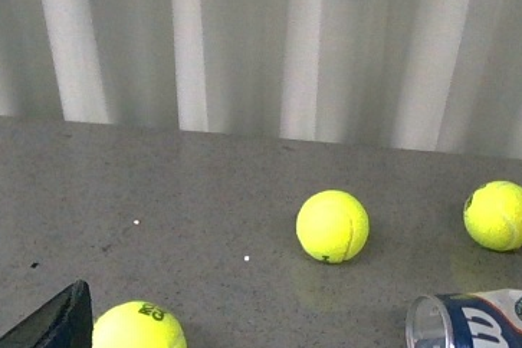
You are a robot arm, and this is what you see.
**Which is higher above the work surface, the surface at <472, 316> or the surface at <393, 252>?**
The surface at <472, 316>

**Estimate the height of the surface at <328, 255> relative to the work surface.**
Approx. 0.7 in

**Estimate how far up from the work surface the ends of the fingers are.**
Approx. 10.7 in

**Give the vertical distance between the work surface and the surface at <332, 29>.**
Approx. 6.1 in

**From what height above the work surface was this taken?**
Approx. 13.5 in

